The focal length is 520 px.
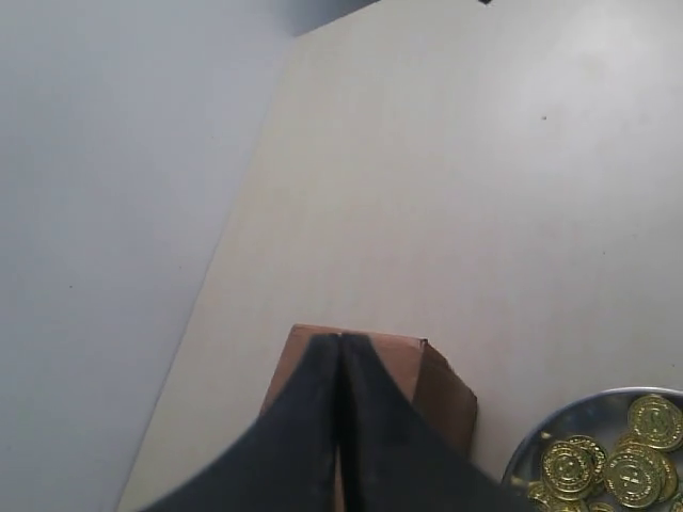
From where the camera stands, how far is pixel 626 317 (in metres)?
0.416

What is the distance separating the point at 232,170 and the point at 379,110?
0.250 metres

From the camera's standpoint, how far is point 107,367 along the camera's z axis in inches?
23.82

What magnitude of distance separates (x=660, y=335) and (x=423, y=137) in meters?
0.365

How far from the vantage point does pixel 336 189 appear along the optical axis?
707 millimetres

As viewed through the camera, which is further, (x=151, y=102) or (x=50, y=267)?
(x=151, y=102)

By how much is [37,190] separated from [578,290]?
21.28 inches

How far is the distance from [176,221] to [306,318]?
0.245 metres

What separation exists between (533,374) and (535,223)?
5.94 inches

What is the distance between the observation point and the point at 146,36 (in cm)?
71.2

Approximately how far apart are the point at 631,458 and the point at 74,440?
52.5 cm

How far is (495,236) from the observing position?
20.67 inches

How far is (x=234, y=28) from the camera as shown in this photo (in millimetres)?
873

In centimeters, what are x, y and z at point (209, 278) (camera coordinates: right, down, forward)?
(-18.6, 6.7, 75.1)

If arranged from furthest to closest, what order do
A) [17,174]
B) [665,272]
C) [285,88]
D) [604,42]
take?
[285,88] > [604,42] > [17,174] > [665,272]

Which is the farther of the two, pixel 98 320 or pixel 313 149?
pixel 313 149

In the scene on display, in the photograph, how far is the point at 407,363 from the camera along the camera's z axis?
0.379 meters

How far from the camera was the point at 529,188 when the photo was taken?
0.536 m

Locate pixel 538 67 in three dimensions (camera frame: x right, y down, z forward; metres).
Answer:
(0.235, -0.195, 0.628)

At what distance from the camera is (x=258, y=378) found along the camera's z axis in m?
0.592

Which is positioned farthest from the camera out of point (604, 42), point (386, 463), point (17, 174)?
point (604, 42)

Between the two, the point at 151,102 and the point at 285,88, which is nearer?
the point at 151,102

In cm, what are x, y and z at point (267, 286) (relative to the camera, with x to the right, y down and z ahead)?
(-9.3, 6.9, 67.3)
